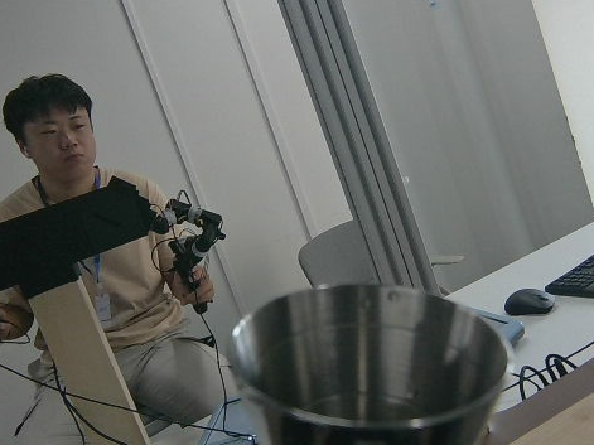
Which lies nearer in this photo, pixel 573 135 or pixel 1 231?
pixel 1 231

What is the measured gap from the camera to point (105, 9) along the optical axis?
2387 mm

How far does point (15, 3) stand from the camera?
89.70 inches

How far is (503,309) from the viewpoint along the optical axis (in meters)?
1.279

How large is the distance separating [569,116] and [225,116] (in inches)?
56.25

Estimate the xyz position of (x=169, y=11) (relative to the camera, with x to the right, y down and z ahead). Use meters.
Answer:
(-0.538, -0.891, 2.470)

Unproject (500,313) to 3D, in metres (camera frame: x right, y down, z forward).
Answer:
(0.442, 0.197, 1.272)

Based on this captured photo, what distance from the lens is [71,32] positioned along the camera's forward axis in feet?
7.699

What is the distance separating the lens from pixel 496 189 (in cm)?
263.7

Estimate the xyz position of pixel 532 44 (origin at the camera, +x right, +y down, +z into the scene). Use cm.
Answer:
(95.2, -71.8, 232.8)

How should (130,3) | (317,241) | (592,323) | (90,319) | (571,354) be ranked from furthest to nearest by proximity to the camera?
1. (130,3)
2. (317,241)
3. (90,319)
4. (592,323)
5. (571,354)

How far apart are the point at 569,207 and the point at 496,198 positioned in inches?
12.36

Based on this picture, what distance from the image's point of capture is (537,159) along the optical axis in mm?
2505

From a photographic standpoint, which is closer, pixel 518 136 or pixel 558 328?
pixel 558 328

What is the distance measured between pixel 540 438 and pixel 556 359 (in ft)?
0.786

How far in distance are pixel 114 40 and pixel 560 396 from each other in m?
2.217

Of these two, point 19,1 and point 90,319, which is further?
point 19,1

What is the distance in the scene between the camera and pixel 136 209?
116.0cm

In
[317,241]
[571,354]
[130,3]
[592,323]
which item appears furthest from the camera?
[130,3]

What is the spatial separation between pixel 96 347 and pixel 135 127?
1.455 m

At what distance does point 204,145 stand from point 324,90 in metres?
1.962

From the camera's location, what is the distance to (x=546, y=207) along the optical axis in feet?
8.379

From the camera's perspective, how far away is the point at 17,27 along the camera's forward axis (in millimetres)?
2281
